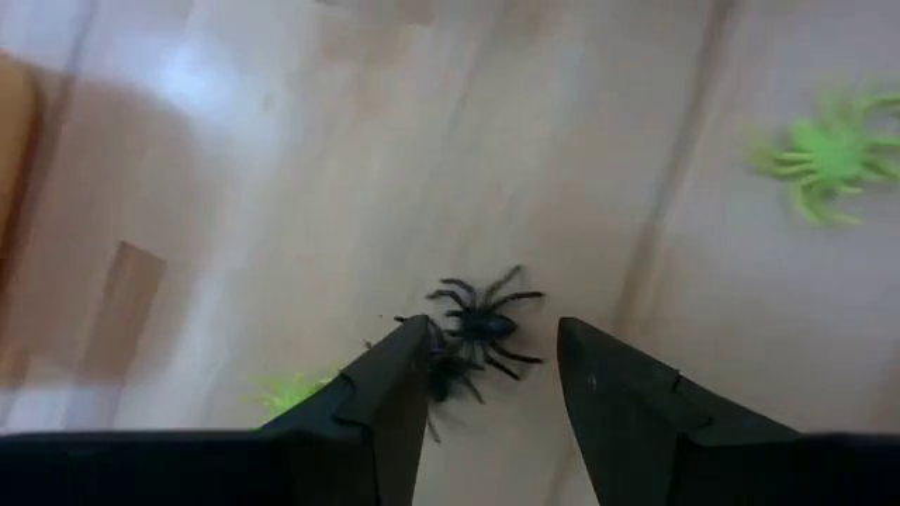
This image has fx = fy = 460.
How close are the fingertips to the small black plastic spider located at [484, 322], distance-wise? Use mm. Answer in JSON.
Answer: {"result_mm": 13}
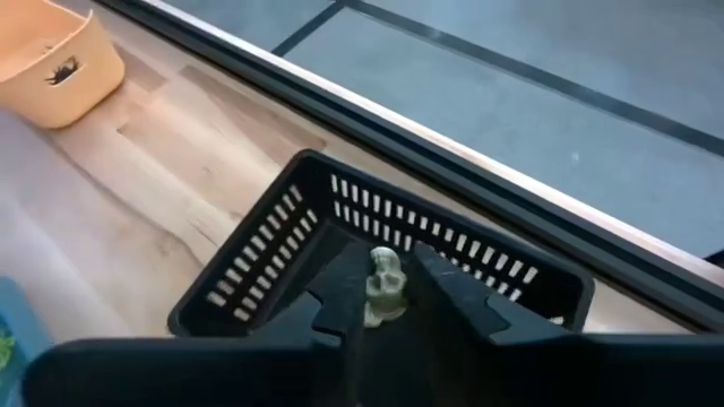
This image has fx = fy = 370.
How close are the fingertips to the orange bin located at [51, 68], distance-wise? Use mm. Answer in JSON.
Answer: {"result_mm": 315}
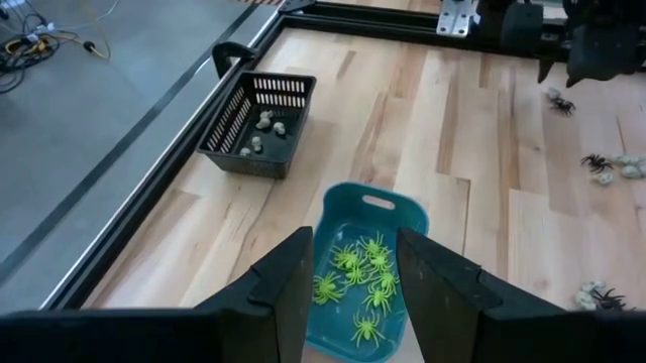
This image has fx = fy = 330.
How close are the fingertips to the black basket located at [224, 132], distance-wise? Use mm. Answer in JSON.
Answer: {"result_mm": 354}
